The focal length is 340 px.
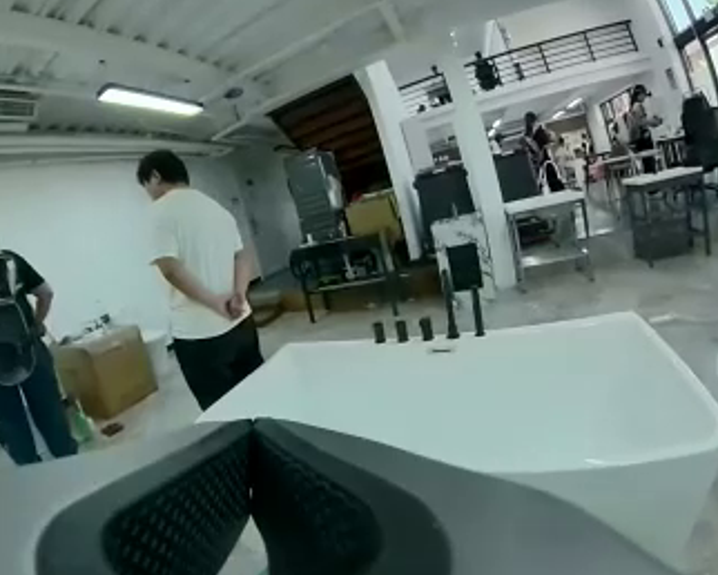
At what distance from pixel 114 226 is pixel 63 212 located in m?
0.730

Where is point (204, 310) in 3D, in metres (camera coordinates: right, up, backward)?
(-0.735, -0.122, -1.506)

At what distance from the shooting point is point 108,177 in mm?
3546

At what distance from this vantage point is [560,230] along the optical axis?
398.4cm

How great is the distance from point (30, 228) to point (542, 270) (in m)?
6.044

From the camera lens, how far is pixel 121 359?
270.1cm

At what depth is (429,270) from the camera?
4263mm

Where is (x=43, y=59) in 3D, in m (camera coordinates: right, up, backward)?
(-2.553, 1.992, -1.674)

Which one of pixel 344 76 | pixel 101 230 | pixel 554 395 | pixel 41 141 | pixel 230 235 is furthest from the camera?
pixel 344 76

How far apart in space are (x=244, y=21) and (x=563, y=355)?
3.517 meters

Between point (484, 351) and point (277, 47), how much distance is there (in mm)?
3683

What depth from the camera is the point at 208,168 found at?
527.2 centimetres

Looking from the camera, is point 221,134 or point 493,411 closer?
point 493,411

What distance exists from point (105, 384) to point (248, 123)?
4.422 metres

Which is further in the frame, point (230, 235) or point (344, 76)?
point (344, 76)

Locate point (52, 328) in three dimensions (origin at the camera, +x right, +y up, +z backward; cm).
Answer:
(-332.8, -53.6, -274.7)

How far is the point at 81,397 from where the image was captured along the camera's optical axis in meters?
2.611

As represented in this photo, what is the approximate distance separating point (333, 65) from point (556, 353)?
397.3cm

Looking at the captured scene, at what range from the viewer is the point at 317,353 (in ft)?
6.021

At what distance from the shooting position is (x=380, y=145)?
549.0 centimetres

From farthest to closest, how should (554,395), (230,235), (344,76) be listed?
(344,76), (230,235), (554,395)

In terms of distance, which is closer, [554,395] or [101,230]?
[554,395]

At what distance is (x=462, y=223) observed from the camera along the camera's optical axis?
351.4 centimetres
